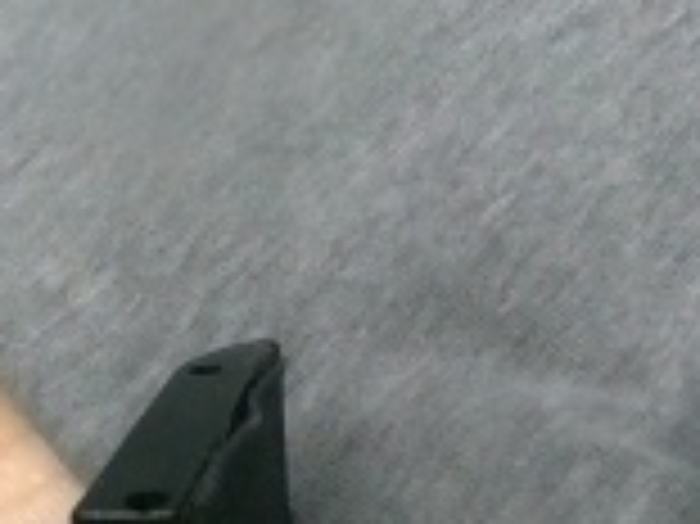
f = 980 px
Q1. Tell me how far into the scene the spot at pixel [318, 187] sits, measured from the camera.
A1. 11.3cm.

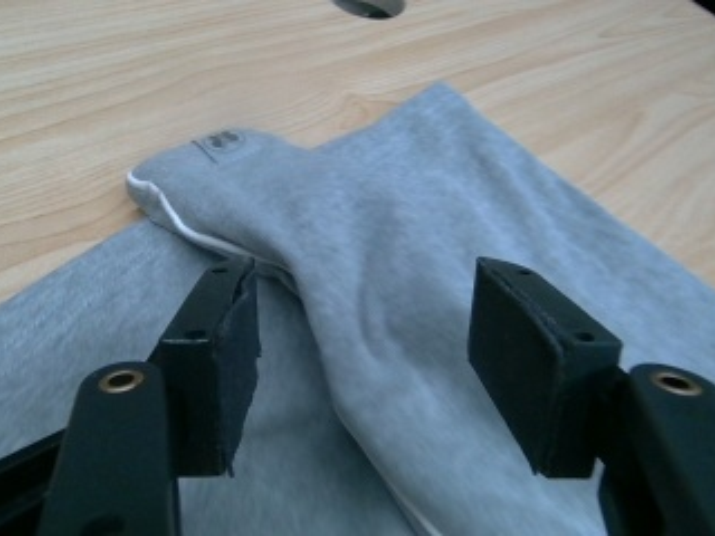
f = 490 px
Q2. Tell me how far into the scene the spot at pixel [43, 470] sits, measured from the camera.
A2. 6.1cm.

